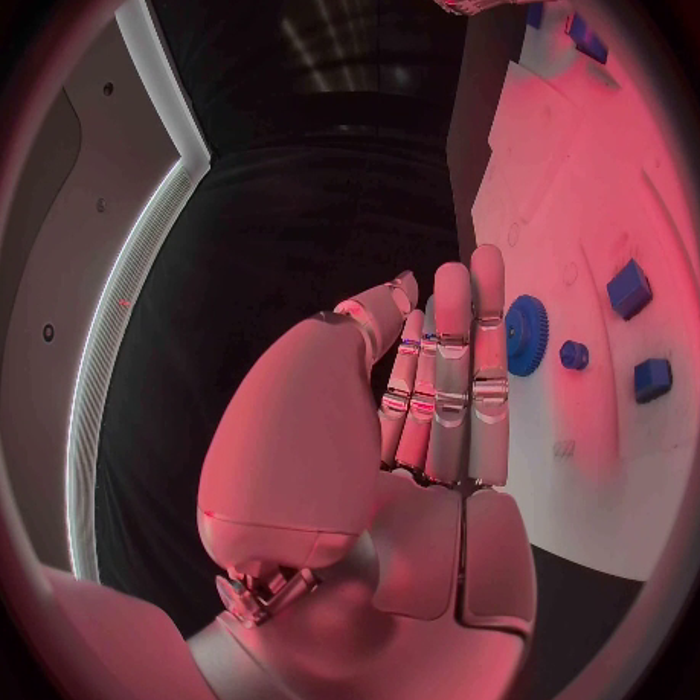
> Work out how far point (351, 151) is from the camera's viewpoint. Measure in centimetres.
~89.8 centimetres
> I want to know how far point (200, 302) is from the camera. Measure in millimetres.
~771 millimetres
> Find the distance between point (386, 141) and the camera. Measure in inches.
~35.7 inches
